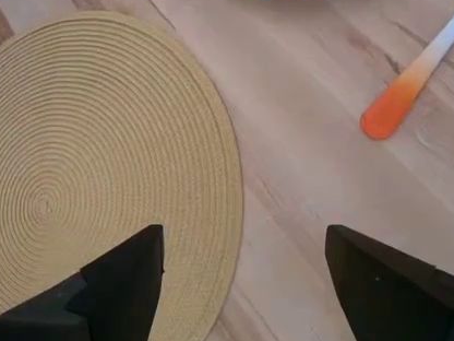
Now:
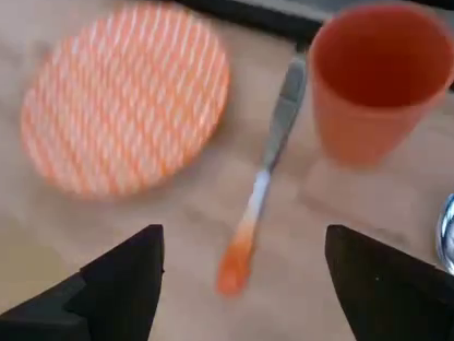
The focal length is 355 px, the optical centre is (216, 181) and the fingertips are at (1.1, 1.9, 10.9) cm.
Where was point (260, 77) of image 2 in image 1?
out of view
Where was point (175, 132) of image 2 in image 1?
out of view
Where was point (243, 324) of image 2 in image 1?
[378, 172]
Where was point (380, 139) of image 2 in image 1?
out of view
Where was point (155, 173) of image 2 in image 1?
out of view
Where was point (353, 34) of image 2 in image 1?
out of view
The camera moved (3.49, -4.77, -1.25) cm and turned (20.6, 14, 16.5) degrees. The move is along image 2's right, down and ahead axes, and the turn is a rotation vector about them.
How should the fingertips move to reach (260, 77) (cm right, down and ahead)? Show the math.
In image 1: out of view, so can't triangulate
Estimated depth ≈ 33.5 cm
Right of the camera = (x - centre x) × depth / focal length = (260 - 216) × 33.5 / 355 = 4.2 cm
Down from the camera = (y - centre y) × depth / focal length = (77 - 181) × 33.5 / 355 = -9.8 cm
Offset = (right, down, depth) - fingertips = (4.2, -9.8, 33.5) - (1.1, 1.9, 10.9) = (3.1, -11.7, 22.6) cm
Between the fingers? no
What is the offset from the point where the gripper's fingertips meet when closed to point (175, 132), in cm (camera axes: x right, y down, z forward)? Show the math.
In image 1: out of view, so can't triangulate
Estimated depth ≈ 32.4 cm
Right of the camera = (x - centre x) × depth / focal length = (175 - 216) × 32.4 / 355 = -3.7 cm
Down from the camera = (y - centre y) × depth / focal length = (132 - 181) × 32.4 / 355 = -4.5 cm
Offset = (right, down, depth) - fingertips = (-3.7, -4.5, 32.4) - (1.1, 1.9, 10.9) = (-4.8, -6.4, 21.5) cm
Between the fingers? no
